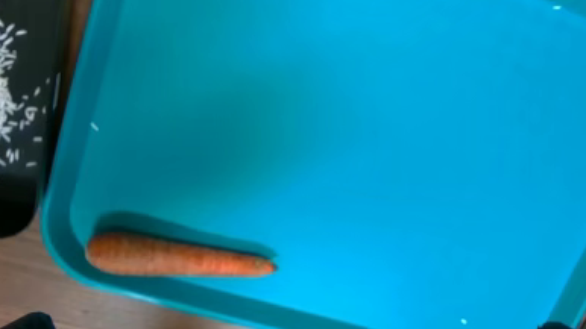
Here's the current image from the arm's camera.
The actual distance between point (182, 72) and point (568, 246) is close to 32.4 cm.
The direct distance between point (389, 316) and point (475, 184) works out to 12.3 cm.
The camera is separated from point (475, 184) by 36.5 cm.
Comparing point (568, 246) and point (182, 72), the more distant object is point (568, 246).
The image puts point (304, 231) at a depth of 36.0 cm.
The camera depth at point (389, 316) is 38.8 cm.
The distance from the camera to point (91, 290) is 35.9 cm.
